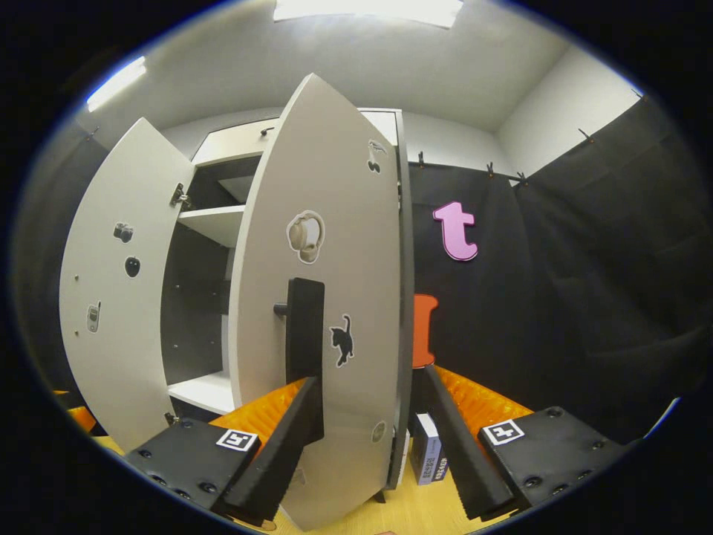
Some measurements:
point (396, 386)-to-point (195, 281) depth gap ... 213 millimetres
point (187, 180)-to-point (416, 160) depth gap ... 650 millimetres
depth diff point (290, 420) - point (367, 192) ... -222 millimetres
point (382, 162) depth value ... 364 millimetres
